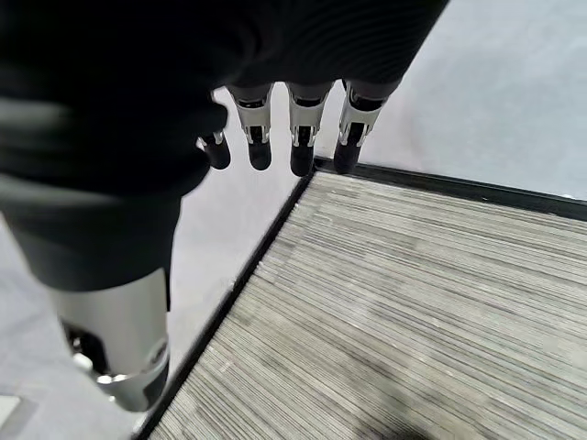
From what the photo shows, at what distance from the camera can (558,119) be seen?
42.5 centimetres

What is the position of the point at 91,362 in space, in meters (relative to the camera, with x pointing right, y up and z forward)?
(-0.045, -0.031, 0.070)

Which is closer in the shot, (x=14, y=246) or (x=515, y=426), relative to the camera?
(x=14, y=246)

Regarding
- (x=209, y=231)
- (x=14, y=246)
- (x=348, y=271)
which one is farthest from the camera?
(x=348, y=271)

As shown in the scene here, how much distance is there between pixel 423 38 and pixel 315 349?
2.161 feet

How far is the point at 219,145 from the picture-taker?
15.1 centimetres

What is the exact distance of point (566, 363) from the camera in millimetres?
490

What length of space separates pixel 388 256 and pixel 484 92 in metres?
0.369

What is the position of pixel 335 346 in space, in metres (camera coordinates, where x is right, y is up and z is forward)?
(0.123, -0.250, 0.640)

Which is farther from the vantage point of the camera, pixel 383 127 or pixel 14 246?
pixel 383 127

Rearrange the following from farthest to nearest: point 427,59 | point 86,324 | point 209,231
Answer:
point 209,231 → point 427,59 → point 86,324

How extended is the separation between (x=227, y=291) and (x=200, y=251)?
0.167m

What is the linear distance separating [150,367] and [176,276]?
51.5 centimetres

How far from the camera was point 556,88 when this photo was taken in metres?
0.396

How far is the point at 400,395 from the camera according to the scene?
556 millimetres

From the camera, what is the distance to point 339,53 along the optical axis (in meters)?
0.071

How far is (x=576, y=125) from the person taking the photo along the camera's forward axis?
41.6 centimetres

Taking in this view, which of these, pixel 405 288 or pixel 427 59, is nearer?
pixel 427 59

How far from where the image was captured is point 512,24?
1.213 ft

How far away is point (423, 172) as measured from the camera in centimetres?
67.4

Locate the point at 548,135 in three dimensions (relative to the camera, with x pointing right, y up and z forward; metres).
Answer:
(0.420, 0.152, 0.452)

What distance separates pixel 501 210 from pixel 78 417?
0.936m

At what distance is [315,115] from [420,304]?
59.1cm
